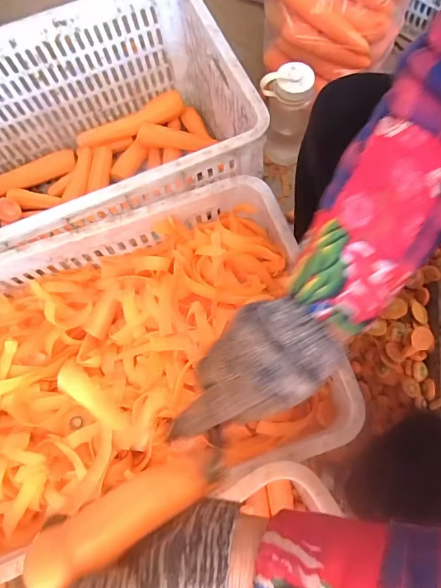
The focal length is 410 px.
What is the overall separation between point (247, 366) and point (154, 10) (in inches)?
25.54

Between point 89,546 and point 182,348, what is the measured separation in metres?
0.245

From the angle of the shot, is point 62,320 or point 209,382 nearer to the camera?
point 209,382

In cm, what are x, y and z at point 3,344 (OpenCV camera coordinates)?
(-26.6, 6.1, 52.1)

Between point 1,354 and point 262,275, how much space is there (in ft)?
1.102

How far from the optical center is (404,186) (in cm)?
26.0

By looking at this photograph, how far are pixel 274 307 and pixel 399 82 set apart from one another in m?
0.178

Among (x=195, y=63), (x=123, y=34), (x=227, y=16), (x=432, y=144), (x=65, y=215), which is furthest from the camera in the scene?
(x=227, y=16)

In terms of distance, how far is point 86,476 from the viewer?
47.4cm

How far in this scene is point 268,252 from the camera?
506 millimetres

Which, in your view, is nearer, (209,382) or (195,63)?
(209,382)

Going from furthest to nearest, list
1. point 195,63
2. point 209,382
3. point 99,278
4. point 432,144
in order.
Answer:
point 195,63 > point 99,278 > point 209,382 > point 432,144

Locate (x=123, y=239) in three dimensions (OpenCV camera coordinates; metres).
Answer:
(-0.129, -0.076, 0.556)

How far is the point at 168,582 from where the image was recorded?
241mm

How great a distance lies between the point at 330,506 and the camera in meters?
0.396

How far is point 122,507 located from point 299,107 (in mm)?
662

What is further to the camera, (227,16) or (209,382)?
(227,16)

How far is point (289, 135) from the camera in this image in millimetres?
761

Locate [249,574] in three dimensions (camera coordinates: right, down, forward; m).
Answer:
(0.018, 0.168, 0.250)

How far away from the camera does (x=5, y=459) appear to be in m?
0.476

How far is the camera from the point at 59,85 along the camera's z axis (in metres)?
0.716

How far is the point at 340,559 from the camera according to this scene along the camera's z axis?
0.793 feet

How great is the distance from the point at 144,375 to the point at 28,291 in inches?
8.11
